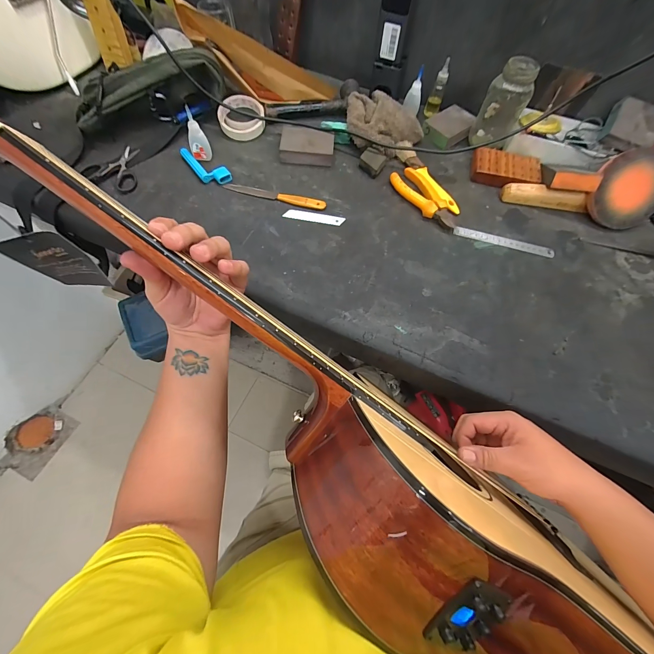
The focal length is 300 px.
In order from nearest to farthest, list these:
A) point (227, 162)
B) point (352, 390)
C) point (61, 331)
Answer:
point (352, 390), point (227, 162), point (61, 331)

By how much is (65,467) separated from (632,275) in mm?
1639

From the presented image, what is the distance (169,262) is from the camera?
256mm

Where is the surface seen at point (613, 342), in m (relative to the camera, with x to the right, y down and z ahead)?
(0.419, 0.023, 0.436)

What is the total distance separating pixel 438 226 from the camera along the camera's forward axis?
51.2cm

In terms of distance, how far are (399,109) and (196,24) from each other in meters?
0.401

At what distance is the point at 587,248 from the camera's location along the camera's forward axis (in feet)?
1.689

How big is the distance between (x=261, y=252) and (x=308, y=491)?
353 millimetres

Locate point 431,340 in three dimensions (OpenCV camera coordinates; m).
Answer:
(0.150, 0.019, 0.425)

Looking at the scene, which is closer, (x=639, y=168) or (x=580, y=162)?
(x=639, y=168)

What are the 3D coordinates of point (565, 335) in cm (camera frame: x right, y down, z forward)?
(35.2, 1.3, 44.0)

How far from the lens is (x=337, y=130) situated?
573 millimetres

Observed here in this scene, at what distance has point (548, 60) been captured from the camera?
526 millimetres

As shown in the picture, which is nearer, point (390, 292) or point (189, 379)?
point (189, 379)

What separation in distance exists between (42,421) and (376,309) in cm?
129.0

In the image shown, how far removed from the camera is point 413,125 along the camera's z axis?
22.82 inches

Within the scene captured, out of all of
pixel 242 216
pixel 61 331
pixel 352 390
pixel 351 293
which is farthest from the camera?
pixel 61 331

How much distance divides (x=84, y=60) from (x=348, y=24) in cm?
54.7

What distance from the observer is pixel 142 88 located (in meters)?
0.500

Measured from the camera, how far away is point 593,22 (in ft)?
1.557

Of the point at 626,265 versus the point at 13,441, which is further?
the point at 13,441

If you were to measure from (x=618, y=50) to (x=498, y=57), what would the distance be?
0.178m

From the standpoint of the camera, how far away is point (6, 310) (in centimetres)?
80.6
